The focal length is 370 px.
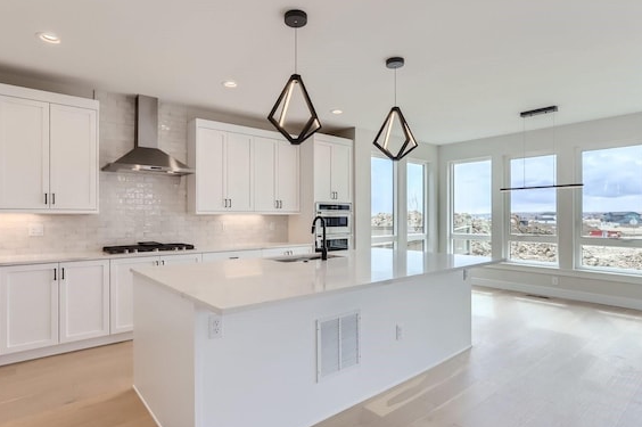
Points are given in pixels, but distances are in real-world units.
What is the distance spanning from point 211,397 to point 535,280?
598 cm

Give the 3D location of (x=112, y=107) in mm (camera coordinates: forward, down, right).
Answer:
(4262, -1219, -2403)

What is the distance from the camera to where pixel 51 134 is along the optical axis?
3.64m

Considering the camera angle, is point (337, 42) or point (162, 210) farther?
point (162, 210)

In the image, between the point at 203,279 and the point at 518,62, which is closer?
the point at 203,279

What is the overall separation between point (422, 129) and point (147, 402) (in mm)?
5281

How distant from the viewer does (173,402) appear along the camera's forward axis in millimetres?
2165

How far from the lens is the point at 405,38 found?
9.56 ft

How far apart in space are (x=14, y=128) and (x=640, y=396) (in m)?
5.63

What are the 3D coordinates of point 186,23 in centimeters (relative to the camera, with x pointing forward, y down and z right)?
(265, -136, -97)

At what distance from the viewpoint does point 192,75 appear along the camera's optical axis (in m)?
3.70

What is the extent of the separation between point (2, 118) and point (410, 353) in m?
4.16

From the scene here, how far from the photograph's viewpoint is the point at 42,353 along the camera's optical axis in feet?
11.6

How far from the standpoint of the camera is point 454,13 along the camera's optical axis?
2547mm

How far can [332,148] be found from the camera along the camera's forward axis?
18.8ft

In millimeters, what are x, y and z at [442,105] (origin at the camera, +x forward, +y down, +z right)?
(4782, -1382, 1546)

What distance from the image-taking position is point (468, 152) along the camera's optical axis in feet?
23.6

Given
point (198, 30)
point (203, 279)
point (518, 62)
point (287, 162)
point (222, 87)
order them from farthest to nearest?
point (287, 162)
point (222, 87)
point (518, 62)
point (198, 30)
point (203, 279)

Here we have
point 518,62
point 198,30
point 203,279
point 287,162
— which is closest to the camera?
point 203,279

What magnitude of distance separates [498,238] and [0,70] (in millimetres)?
7251

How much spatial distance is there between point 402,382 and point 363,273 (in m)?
1.12

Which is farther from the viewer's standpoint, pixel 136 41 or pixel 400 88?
pixel 400 88

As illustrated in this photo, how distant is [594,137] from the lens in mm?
5633
